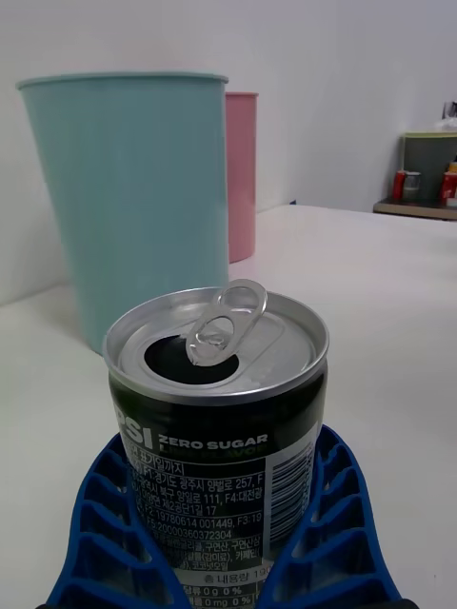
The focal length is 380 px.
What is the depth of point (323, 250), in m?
0.592
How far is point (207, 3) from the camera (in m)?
0.581
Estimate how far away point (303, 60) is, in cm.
82.1
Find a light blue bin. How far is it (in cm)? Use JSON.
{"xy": [133, 190], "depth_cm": 26.6}
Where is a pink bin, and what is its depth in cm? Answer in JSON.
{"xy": [243, 171], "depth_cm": 51.0}
